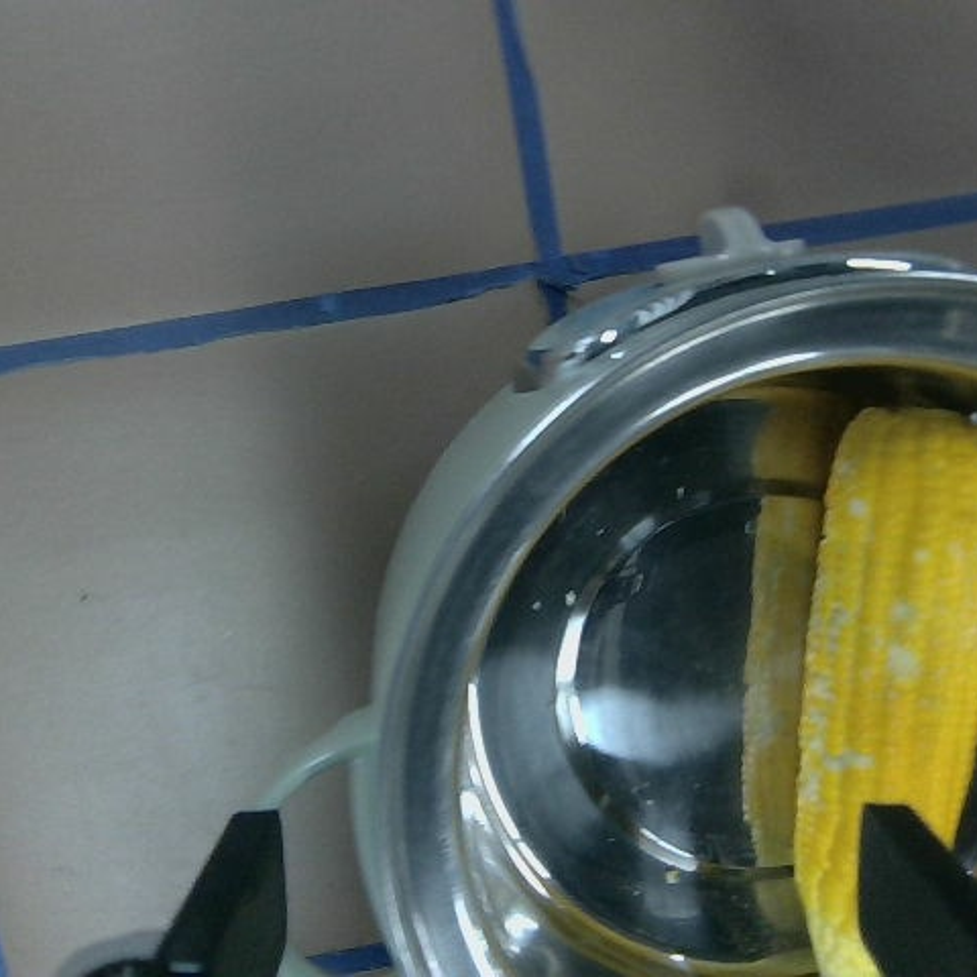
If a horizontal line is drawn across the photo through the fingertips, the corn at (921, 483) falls above it.
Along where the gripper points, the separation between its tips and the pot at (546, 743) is 5.4 in.
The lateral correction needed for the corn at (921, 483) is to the right.
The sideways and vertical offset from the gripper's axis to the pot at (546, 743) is 0.2 in to the right and 1.5 in down.
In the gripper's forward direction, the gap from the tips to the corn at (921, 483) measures 4.1 in.
